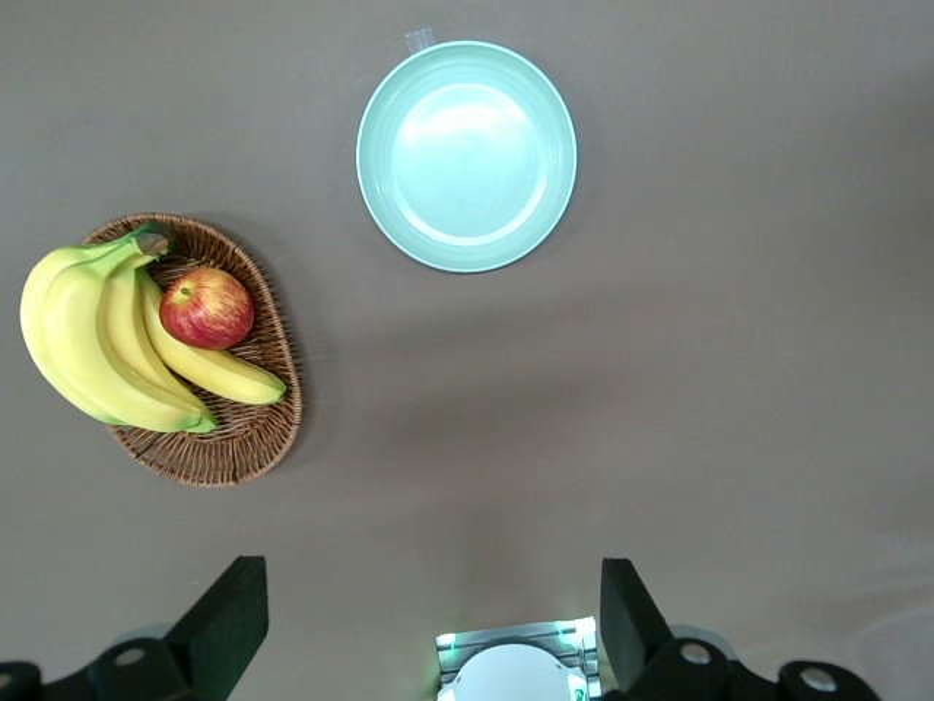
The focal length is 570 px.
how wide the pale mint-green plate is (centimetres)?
19.6
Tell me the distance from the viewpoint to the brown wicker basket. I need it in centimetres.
58.8
